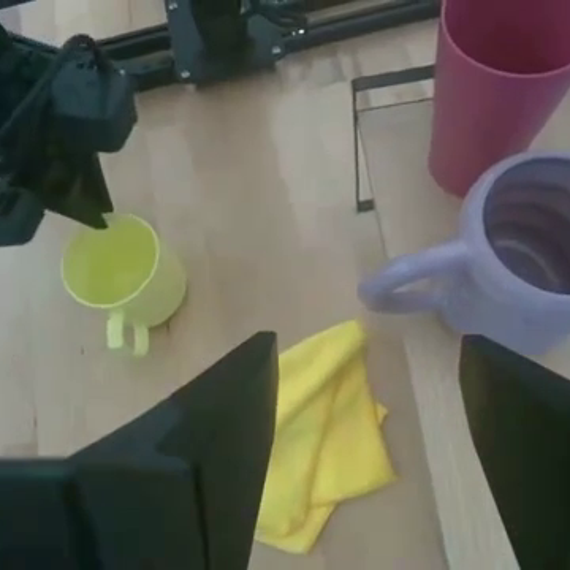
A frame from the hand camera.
Q: I'd like the distance from the camera to the red tumbler @ <505, 87>.
A) 435 mm B) 243 mm C) 135 mm D) 75 mm
A: B)
Q: For alignment with the red tumbler @ <505, 87>, how should the TCP move sideways and vertically in the tool frame?
A) right 78 mm / down 59 mm B) left 78 mm / up 59 mm C) right 78 mm / up 59 mm D) left 78 mm / down 59 mm
A: C)
Q: What is the fingertip distance to the purple mug @ <547, 252>?
A) 216 mm B) 1760 mm C) 875 mm D) 435 mm
A: A)
